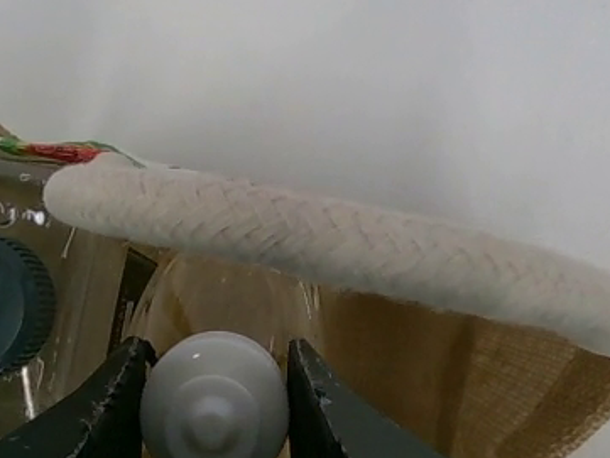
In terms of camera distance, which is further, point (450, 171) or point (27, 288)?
point (450, 171)

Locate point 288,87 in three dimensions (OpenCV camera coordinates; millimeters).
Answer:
(-9, -71, 336)

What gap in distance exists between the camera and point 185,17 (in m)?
0.335

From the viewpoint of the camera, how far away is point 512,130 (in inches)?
13.63

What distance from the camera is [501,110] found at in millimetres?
347

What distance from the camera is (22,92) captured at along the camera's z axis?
32.2 cm

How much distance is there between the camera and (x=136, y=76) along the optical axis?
12.94 inches

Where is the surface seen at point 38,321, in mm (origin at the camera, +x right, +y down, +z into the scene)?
(-61, 21, 144)

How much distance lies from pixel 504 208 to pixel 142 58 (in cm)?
19.6

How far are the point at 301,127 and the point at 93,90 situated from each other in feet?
0.347

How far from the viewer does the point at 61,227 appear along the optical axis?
156 mm

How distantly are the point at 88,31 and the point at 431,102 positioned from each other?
17.7 centimetres

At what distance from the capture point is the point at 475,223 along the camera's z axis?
338mm

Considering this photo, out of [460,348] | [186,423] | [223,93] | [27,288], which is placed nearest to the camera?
[186,423]

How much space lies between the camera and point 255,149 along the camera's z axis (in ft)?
1.085

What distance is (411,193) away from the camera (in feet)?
1.104

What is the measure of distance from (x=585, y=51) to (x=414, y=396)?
19.6 cm

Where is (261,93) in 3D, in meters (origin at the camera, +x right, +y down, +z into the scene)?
(-0.023, -0.067, 0.334)

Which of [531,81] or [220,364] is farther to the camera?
[531,81]

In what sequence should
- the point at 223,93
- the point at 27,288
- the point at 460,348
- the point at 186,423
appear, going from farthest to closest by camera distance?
the point at 223,93, the point at 460,348, the point at 27,288, the point at 186,423

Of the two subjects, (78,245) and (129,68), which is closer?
(78,245)

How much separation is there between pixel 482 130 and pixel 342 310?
0.378 feet

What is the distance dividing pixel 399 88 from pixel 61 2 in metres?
0.177
